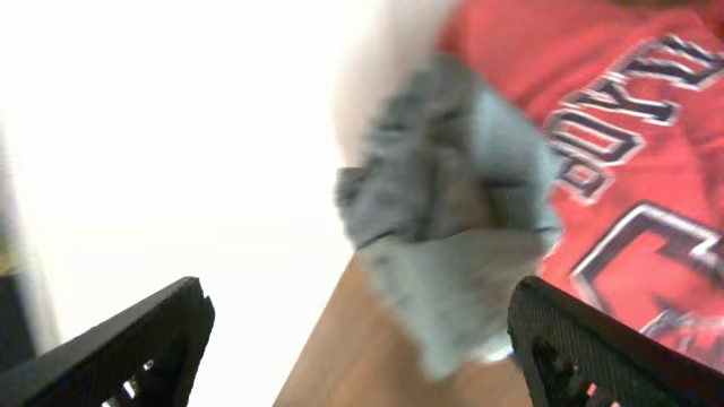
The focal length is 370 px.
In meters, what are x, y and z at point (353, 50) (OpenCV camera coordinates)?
(-0.005, -0.145, 0.351)

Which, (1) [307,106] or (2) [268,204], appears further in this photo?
(2) [268,204]

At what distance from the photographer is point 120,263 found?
0.38m

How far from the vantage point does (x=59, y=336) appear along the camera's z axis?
0.40 m

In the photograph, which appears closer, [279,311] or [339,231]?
[339,231]

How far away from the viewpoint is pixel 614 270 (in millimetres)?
170

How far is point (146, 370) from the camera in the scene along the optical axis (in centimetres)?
7.2

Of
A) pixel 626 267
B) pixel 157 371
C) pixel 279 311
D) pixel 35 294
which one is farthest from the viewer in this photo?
pixel 279 311

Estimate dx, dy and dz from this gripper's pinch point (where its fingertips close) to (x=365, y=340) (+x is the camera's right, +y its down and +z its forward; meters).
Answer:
(0.011, 0.174, 0.458)

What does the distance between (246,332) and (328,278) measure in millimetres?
157

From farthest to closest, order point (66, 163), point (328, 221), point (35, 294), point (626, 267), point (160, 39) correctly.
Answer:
point (328, 221), point (35, 294), point (66, 163), point (160, 39), point (626, 267)

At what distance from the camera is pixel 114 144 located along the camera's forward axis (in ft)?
0.97

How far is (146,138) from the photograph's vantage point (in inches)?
12.09

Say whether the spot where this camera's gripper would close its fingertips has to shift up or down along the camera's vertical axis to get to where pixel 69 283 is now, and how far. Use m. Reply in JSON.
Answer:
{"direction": "down", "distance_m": 0.046}

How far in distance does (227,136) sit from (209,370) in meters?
0.45

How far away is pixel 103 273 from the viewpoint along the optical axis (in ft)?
1.22

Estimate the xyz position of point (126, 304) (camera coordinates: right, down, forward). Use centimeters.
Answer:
(-26.6, 11.7, 41.7)

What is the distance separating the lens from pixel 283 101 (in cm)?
34.9

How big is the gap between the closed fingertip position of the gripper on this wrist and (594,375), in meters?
0.05

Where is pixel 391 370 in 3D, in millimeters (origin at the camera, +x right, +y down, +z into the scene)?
(46, 234, 508)

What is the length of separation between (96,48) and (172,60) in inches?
1.87

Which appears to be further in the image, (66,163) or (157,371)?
(66,163)

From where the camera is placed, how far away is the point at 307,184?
17.26 inches

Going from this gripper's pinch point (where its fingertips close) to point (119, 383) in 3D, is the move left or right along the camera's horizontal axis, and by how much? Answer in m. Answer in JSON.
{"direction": "left", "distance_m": 0.040}

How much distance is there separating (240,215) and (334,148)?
0.430 feet

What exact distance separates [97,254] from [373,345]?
1.207 feet

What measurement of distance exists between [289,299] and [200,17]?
425mm
